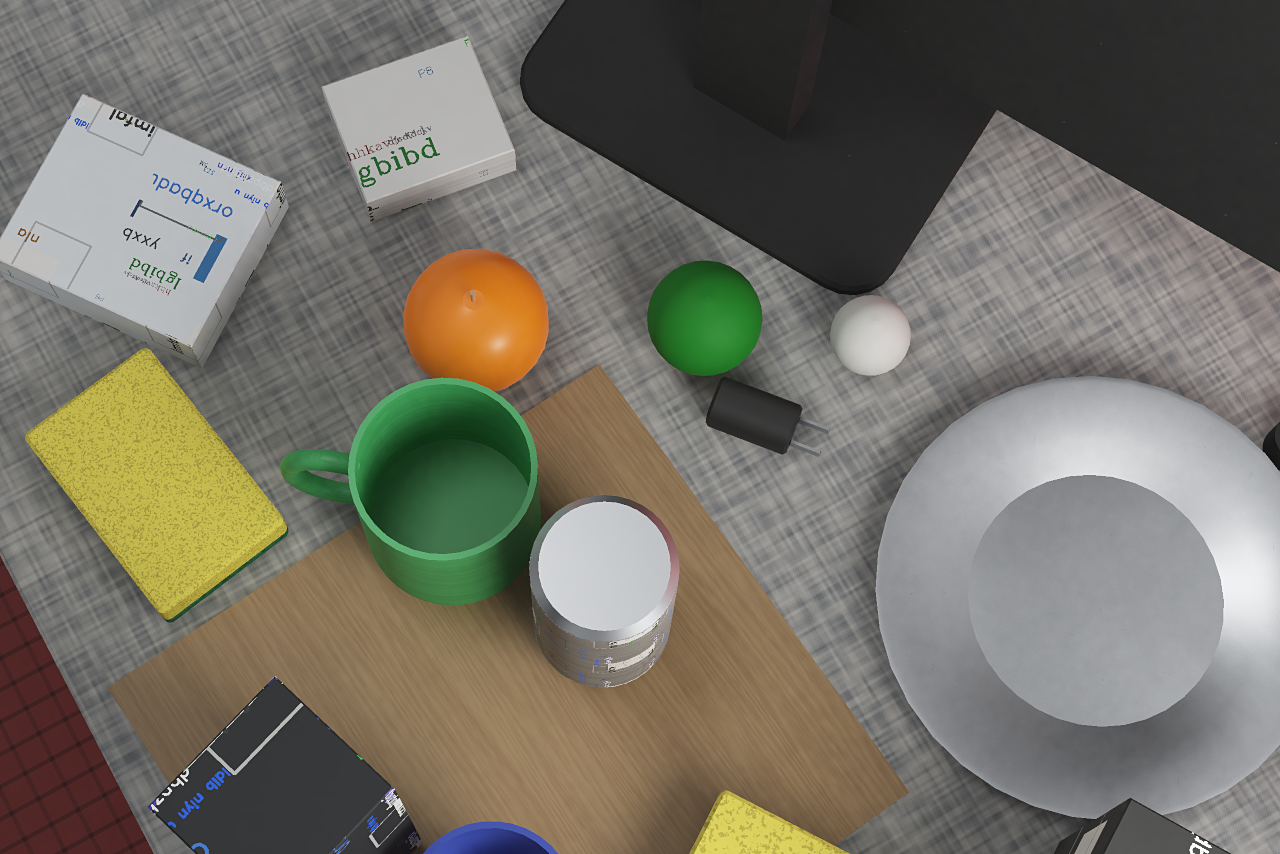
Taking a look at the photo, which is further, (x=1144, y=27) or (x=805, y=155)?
(x=805, y=155)

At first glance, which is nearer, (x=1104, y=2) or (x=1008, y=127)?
(x=1104, y=2)

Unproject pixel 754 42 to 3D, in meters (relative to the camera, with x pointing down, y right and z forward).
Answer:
(-0.184, 0.055, 1.179)

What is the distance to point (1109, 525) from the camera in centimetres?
121.4

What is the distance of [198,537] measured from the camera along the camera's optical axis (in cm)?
118.0

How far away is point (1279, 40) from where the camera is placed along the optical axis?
3.179 ft

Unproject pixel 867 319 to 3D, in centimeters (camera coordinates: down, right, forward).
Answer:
(-5.2, 11.1, 120.4)

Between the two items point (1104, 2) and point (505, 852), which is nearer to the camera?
point (1104, 2)

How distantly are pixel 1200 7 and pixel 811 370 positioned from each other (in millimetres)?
322

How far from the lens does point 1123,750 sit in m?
1.179

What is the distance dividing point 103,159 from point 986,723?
1.682 feet

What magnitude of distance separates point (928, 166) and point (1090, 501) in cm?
19.0

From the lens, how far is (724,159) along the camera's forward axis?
4.124 feet

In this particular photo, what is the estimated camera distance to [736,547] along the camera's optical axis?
1.211 m

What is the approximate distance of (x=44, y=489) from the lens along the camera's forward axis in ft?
3.973

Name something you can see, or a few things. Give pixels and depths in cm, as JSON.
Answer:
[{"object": "sponge", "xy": [157, 484], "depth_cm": 118.7}, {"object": "box", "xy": [141, 230], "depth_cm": 121.2}]

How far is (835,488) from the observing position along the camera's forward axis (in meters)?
1.220

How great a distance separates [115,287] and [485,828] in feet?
1.096
